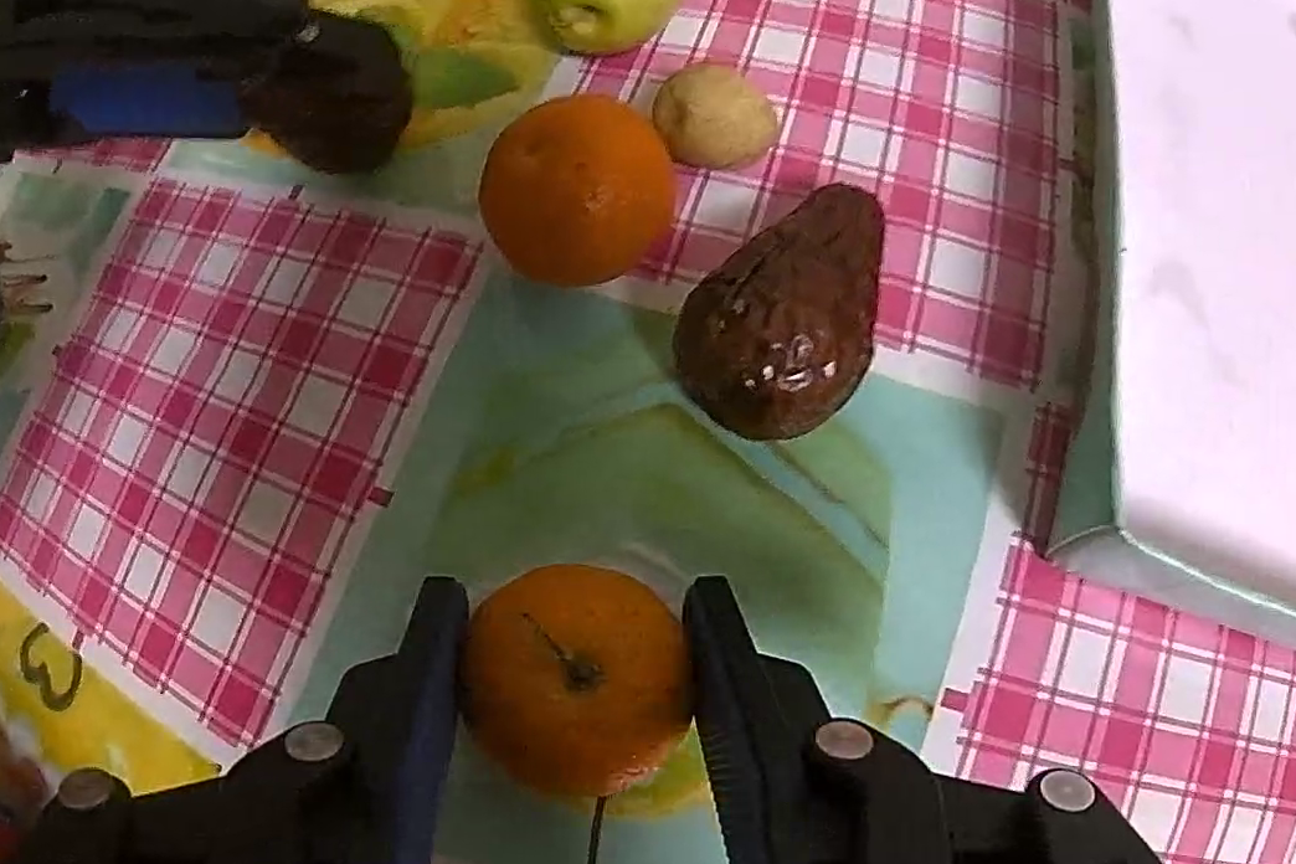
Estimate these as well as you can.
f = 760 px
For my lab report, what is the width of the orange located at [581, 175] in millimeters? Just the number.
36
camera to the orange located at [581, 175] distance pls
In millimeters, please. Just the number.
128
